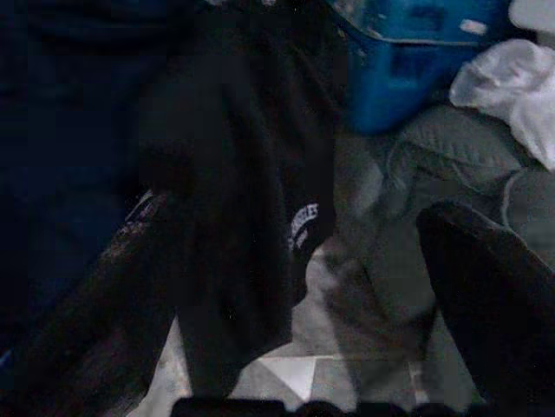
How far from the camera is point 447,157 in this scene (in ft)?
1.639

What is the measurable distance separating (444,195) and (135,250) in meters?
0.512

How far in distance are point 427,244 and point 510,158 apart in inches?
16.84

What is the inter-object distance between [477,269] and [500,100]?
496 millimetres

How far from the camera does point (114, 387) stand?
0.206 ft

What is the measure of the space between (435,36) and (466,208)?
0.559 metres

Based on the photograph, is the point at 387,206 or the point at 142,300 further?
the point at 387,206

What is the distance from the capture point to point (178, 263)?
0.090 metres

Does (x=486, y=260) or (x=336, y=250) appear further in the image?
(x=336, y=250)

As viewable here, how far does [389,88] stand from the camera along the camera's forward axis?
601 millimetres

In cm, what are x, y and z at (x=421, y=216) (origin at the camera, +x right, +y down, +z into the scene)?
(4.1, 0.4, 10.2)

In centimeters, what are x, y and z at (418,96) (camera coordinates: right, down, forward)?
(24.5, -18.7, 61.8)

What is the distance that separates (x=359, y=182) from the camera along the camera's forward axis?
69.6cm

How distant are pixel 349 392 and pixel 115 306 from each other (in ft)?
2.788

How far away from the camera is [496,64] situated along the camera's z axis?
47.9 cm

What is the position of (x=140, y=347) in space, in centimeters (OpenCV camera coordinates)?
(-2.7, 2.9, 7.0)

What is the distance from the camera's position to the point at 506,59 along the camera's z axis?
1.537 feet

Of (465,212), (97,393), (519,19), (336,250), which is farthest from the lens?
(336,250)

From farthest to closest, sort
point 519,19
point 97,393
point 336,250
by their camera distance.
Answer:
point 336,250 → point 519,19 → point 97,393

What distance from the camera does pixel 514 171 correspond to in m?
0.430

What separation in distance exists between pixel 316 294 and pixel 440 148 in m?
0.523

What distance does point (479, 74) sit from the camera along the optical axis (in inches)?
19.52

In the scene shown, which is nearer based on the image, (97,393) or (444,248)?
(97,393)
